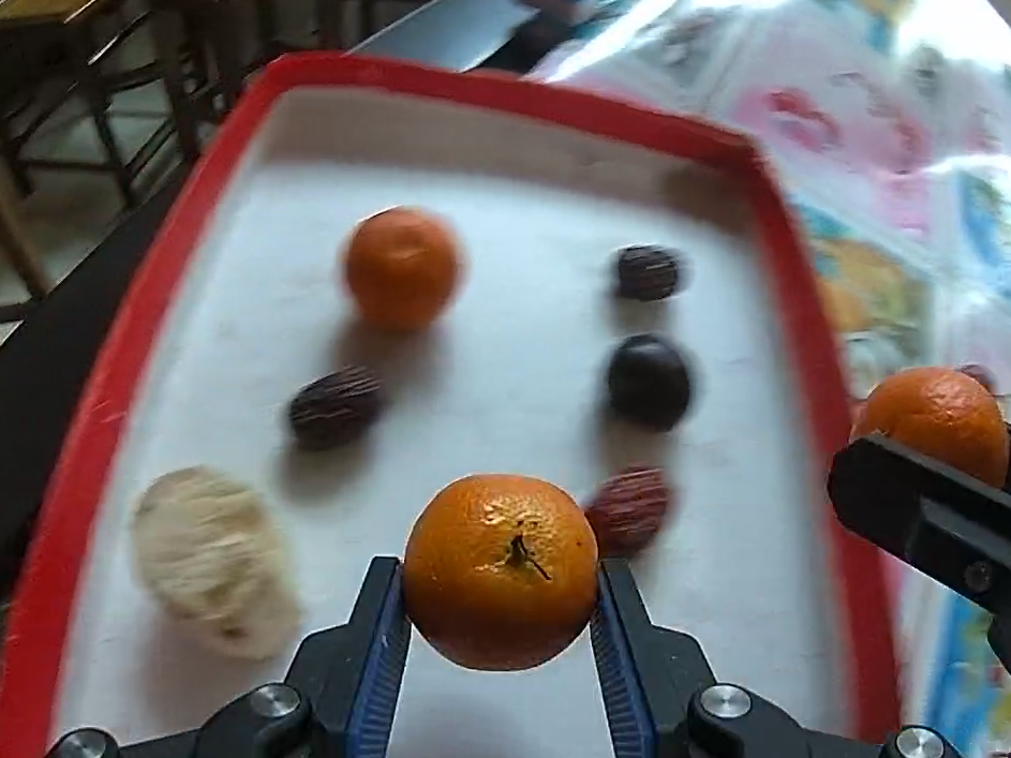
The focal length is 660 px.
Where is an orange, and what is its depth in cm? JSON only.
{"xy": [497, 553], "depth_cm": 10.3}
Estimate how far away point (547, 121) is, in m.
0.248
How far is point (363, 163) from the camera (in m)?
0.235
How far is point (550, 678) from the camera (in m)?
0.150
